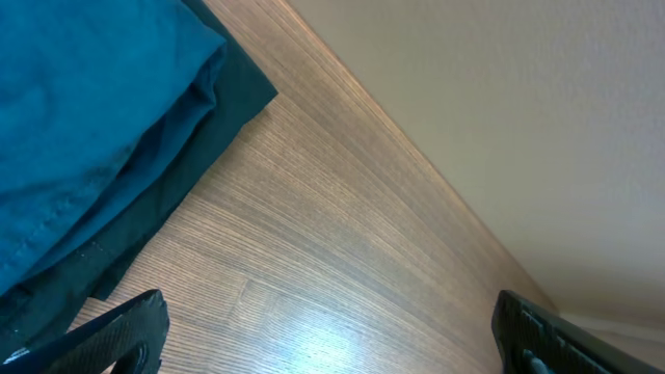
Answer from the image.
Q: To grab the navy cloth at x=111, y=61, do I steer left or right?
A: left
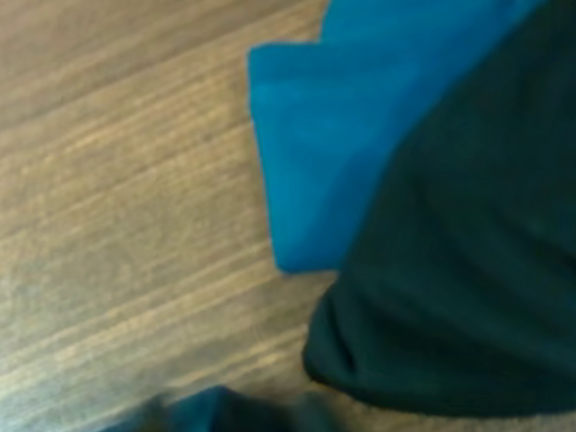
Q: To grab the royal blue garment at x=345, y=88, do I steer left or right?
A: right
